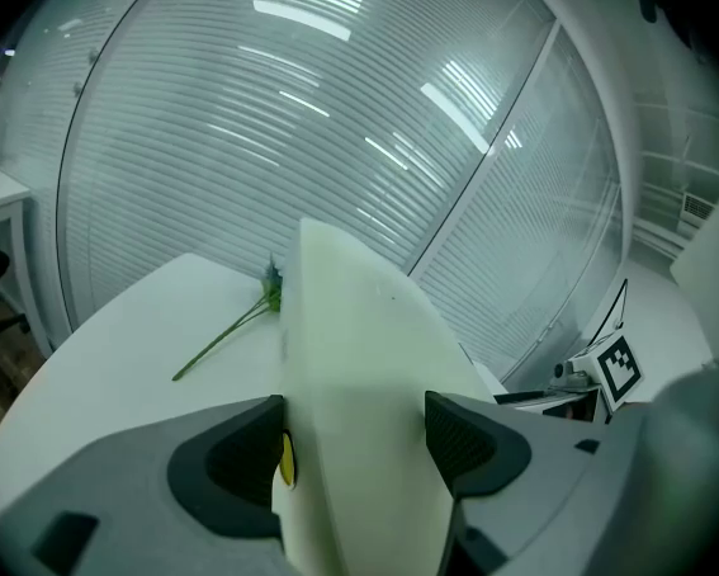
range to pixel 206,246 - 36 cm
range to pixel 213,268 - 33 cm
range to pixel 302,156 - 34 cm
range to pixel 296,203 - 38 cm
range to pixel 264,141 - 31 cm
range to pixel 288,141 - 32 cm
